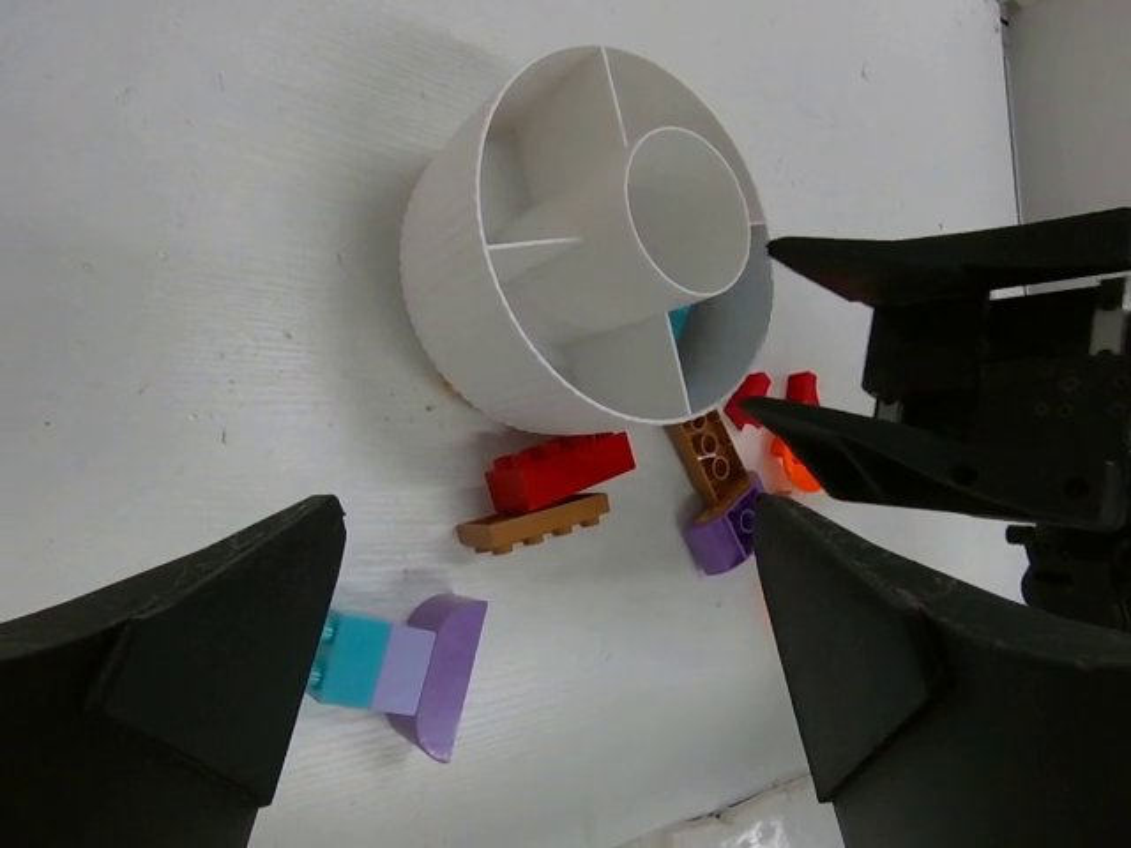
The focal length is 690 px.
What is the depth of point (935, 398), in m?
0.284
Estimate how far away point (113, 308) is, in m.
0.243
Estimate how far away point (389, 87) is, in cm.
31.2
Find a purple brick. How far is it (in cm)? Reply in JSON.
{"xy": [398, 688], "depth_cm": 25.9}
